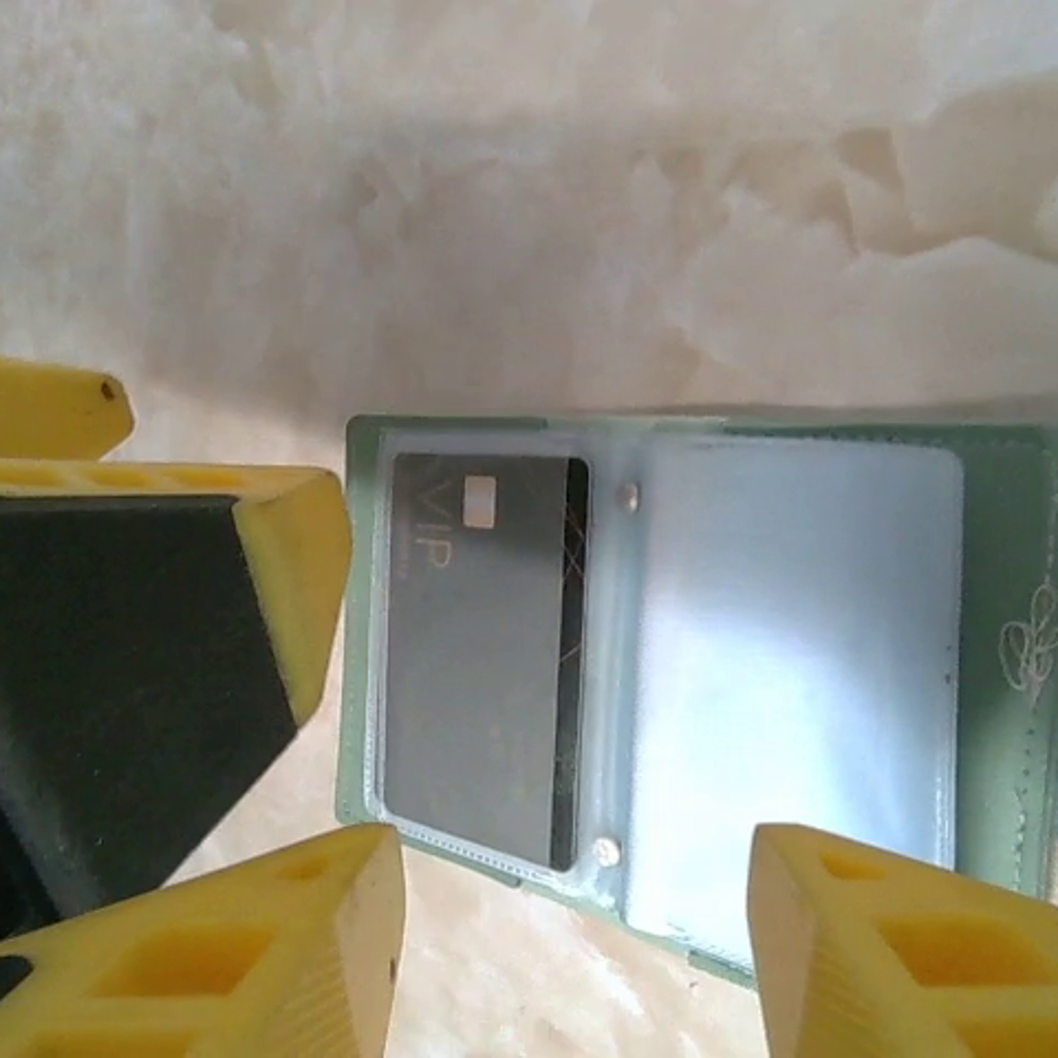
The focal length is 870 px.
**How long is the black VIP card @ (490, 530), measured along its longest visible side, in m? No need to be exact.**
About 0.09 meters

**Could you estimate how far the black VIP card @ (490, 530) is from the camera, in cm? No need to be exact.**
About 20 centimeters

